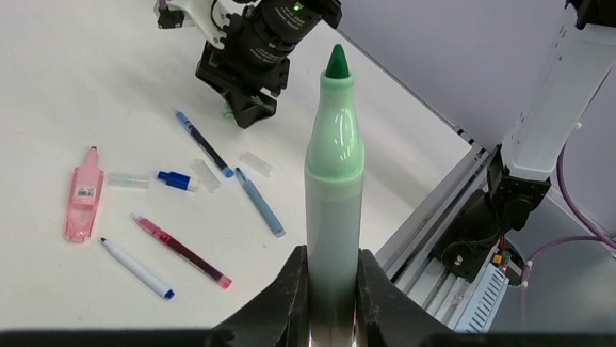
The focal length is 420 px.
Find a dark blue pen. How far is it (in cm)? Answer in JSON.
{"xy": [181, 116], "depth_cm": 52.1}
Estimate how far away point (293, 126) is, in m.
0.609
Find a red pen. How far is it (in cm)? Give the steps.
Position in the image: (143, 221)
Edges: (131, 213), (229, 285)
Apparent size = √((229 - 131)² + (285 - 213)²) = 122 px
True size ≈ 12.4 cm
Depth = focal length × true size / apparent size = 420 × 12.4 / 122 = 42.7 cm
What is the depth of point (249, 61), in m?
0.447
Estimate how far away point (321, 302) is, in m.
0.122
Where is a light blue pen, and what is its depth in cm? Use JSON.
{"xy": [275, 226], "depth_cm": 48.0}
